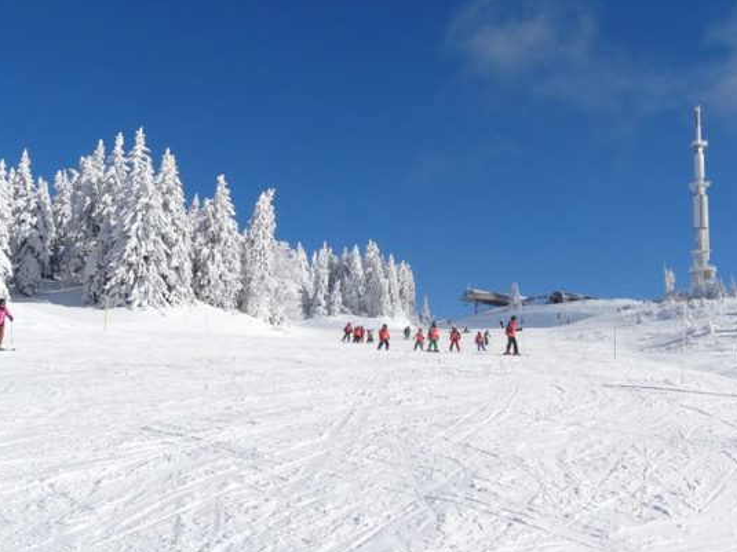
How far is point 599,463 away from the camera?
342 inches

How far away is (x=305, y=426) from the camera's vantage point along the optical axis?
11254 mm

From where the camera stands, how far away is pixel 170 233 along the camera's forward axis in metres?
54.6

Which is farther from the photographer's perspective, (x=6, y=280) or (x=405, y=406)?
(x=6, y=280)

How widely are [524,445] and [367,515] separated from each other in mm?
3583

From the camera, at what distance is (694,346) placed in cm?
4303

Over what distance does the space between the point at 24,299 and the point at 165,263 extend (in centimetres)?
1657

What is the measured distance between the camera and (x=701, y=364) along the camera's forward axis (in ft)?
111

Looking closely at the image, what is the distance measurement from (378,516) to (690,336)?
46809 millimetres

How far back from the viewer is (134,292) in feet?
169

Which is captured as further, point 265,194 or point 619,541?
point 265,194

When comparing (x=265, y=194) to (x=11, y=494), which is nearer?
(x=11, y=494)

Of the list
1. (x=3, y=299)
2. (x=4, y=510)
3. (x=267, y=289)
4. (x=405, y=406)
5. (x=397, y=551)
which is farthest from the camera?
(x=267, y=289)

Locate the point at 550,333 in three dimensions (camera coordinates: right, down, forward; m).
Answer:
(18.18, 5.81, 65.72)

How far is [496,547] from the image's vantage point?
596cm

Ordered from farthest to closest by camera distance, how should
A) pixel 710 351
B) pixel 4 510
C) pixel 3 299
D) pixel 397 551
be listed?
pixel 710 351
pixel 3 299
pixel 4 510
pixel 397 551

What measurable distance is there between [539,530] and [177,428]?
646 centimetres

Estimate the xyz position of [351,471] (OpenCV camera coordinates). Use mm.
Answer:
(-193, 2493, 8557)

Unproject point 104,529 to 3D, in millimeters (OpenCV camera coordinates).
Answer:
(-2524, 2463, 6769)

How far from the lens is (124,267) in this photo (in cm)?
5168

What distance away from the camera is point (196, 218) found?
67444mm

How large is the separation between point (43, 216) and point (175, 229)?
1788cm

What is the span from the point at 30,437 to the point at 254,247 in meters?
60.4
